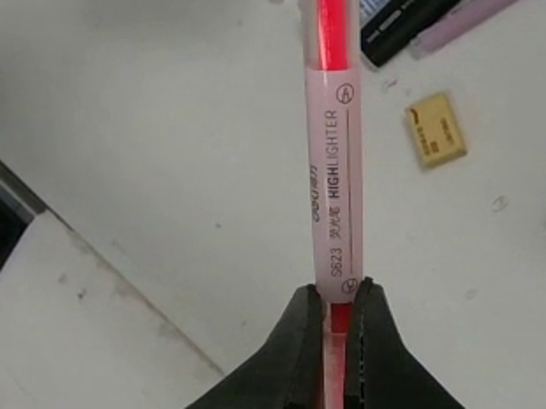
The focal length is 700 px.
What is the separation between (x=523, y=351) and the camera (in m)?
0.310

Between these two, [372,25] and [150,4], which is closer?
[372,25]

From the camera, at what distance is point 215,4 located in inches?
17.23

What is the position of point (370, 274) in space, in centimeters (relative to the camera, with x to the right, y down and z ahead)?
(5.1, 3.6, 35.6)

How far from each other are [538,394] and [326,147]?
0.231 m

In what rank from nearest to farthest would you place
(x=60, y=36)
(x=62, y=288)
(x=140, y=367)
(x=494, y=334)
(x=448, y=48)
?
1. (x=494, y=334)
2. (x=448, y=48)
3. (x=140, y=367)
4. (x=62, y=288)
5. (x=60, y=36)

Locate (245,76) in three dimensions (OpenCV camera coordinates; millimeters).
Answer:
(-15, -75, 416)

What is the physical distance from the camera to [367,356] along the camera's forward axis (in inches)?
3.91

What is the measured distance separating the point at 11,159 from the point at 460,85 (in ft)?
1.030

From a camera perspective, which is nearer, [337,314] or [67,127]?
[337,314]

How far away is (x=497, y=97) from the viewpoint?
33.8 cm

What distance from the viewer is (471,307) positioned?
32.6 centimetres

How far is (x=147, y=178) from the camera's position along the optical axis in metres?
0.439

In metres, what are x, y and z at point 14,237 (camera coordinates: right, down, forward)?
(-0.168, 0.022, 0.484)

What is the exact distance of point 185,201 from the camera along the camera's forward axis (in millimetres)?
421

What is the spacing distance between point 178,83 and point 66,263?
134mm

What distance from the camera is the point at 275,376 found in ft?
0.312

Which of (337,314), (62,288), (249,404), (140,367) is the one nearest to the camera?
(249,404)

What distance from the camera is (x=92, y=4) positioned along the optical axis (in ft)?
1.610

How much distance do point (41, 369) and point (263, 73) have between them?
0.753 feet

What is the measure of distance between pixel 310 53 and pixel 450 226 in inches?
9.28

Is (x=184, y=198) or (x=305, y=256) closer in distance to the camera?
(x=305, y=256)
